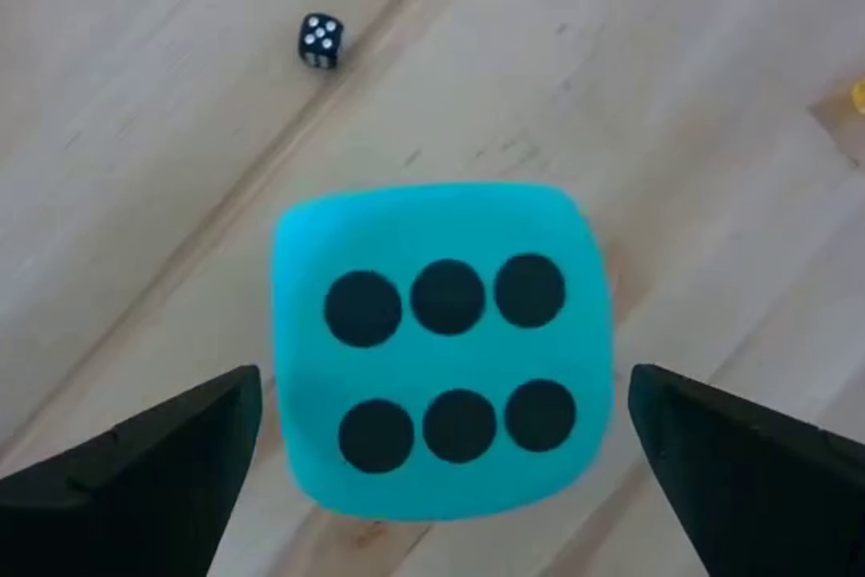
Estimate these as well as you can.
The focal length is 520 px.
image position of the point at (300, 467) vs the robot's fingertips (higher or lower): Lower.
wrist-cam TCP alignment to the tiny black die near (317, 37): 39 mm to the left, 77 mm up.
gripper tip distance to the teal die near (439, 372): 7 mm.
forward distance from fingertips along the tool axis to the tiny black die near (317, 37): 96 mm.
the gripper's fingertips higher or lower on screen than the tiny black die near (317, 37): Lower.
